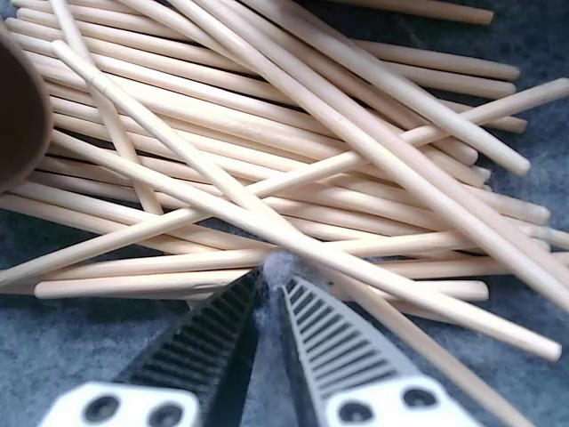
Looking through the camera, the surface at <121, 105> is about 5.1 in away.
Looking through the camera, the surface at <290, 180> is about 4.9 in away.
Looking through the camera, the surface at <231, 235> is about 5.2 in away.
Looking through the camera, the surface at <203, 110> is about 5.4 in away.
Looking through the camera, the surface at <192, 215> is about 4.9 in away.
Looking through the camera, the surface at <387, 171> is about 4.6 in away.
